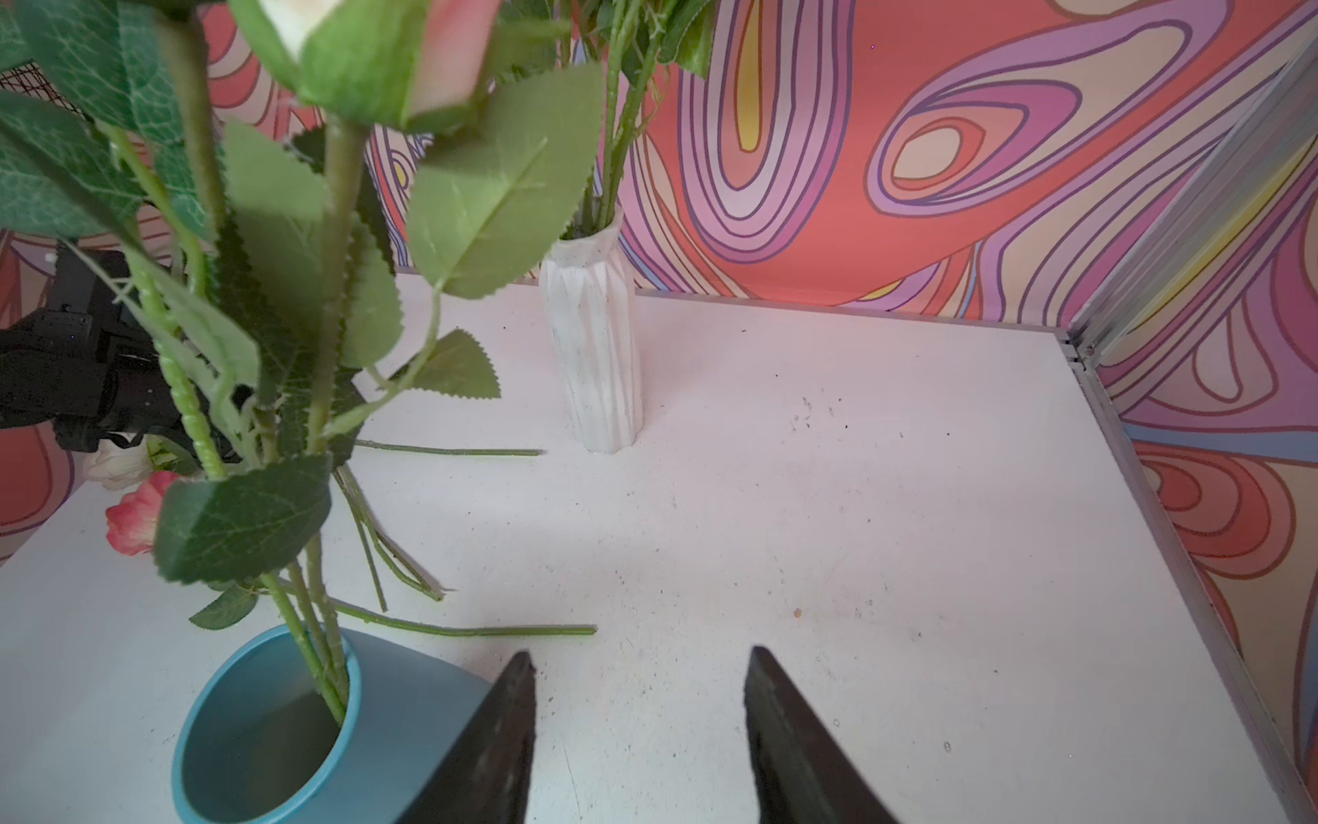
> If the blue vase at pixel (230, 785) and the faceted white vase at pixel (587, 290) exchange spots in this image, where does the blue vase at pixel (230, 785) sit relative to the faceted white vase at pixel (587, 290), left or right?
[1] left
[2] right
[2] right
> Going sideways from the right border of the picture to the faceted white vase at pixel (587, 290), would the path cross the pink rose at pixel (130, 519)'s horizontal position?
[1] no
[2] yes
[1] no
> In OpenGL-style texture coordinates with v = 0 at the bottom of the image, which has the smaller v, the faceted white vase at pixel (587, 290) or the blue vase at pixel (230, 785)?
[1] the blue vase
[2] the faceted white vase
[1] the blue vase
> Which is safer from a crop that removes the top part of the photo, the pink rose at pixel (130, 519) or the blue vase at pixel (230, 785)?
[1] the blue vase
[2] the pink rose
[1] the blue vase
